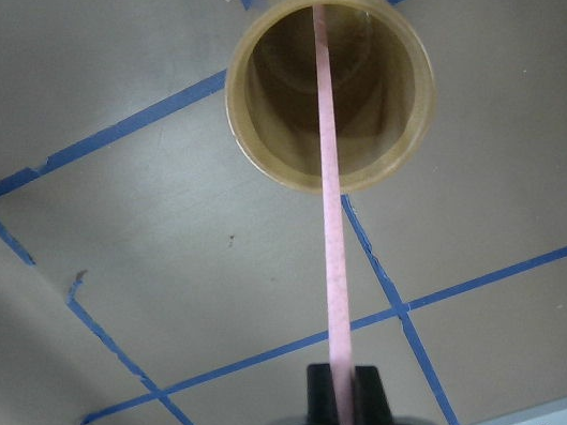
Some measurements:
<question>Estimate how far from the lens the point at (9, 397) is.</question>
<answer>48.8 centimetres</answer>
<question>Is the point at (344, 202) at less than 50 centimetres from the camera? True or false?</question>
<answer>True</answer>
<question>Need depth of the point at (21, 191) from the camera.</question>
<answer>36.5 centimetres</answer>
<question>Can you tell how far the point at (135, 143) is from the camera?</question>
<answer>34.4 centimetres</answer>
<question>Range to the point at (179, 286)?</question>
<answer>41.2 centimetres</answer>
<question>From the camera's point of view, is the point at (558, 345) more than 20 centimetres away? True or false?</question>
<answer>True</answer>
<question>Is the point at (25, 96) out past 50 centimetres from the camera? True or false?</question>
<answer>False</answer>
